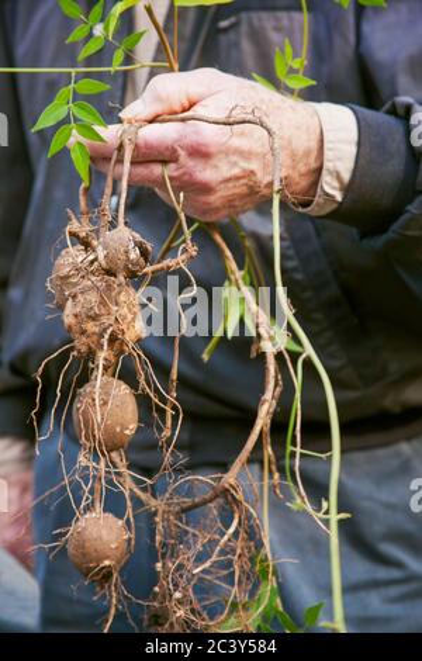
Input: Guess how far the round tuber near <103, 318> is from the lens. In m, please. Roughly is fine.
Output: 0.96 metres.
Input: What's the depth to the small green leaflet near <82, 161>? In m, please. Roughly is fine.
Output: 1.02 metres.
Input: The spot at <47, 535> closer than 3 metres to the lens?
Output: Yes.
